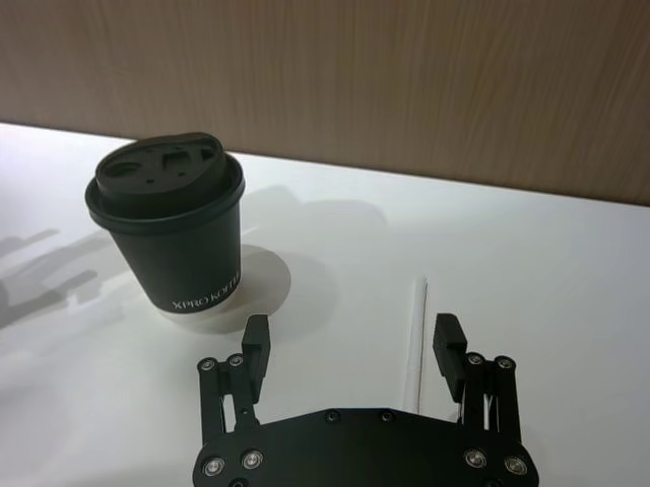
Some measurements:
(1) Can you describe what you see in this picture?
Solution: A dark lidded paper cup and a thin white stick that looks like a straw are on a white surface in front of a wood-grain panel, with my black gripper open at the bottom of the view.
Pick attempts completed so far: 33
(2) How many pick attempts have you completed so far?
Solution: 33 pick attempts
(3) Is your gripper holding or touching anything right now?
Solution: No, my gripper is open and isn't holding anything.
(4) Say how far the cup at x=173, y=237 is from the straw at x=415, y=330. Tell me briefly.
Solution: Estimated: 171 millimeters.
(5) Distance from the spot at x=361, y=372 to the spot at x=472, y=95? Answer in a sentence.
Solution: It comes to 272 millimeters.
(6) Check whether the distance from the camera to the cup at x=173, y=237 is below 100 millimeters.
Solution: no
